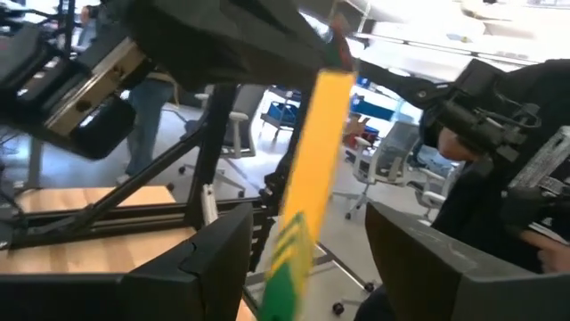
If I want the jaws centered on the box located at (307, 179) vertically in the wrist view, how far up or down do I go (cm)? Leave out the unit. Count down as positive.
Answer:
-2.5
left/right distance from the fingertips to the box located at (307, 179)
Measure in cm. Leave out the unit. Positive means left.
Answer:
+0.5
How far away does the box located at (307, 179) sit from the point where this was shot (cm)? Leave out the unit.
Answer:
7.6
